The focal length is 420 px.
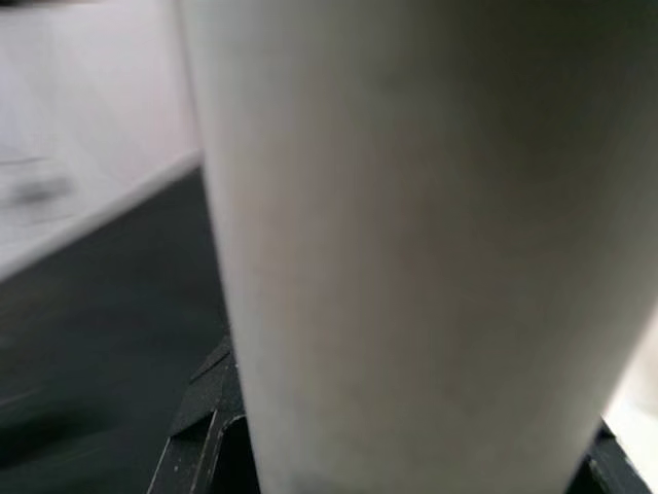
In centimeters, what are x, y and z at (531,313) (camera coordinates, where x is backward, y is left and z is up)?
(-5.2, -2.5, -0.9)

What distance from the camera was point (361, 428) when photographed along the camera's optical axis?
6.1 cm

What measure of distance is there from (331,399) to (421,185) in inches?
1.31

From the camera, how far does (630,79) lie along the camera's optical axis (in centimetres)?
4.6

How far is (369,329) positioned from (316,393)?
14mm

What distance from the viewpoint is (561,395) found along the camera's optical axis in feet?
0.20

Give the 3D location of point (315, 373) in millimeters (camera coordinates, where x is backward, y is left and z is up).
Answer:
(-60, 2, -19)

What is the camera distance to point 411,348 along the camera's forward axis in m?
0.06

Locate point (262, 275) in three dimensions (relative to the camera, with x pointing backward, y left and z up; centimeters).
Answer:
(-5.9, 0.9, -0.5)

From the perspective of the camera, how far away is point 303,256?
0.05 meters

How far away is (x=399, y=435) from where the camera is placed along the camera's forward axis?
0.06 meters

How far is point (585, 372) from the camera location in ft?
0.20

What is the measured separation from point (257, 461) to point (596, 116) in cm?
6.7

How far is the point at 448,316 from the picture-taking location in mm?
52

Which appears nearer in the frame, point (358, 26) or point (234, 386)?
point (358, 26)

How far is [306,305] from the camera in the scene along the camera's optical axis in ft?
0.18

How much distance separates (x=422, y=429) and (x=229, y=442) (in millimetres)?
29

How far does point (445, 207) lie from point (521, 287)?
0.045ft

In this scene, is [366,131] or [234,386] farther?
[234,386]
